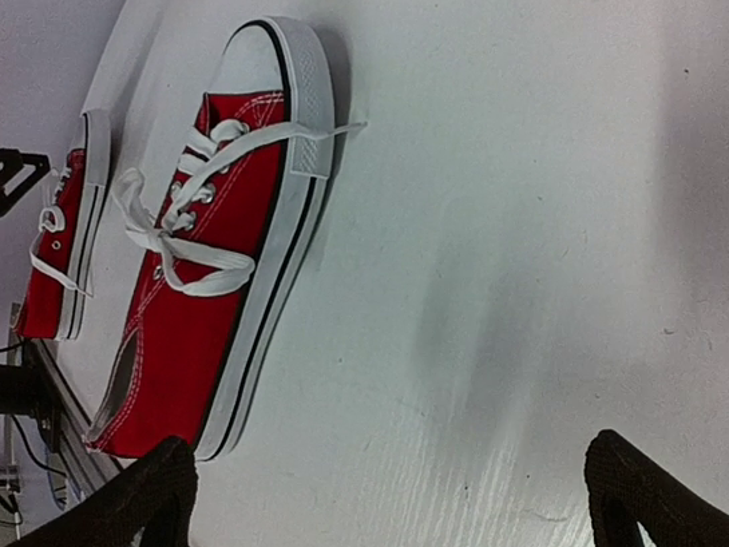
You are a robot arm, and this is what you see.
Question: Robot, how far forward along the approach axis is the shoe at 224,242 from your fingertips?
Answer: The forward offset of the shoe at 224,242 from the gripper's fingertips along the approach axis is 11.1 cm.

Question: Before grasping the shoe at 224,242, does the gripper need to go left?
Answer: yes

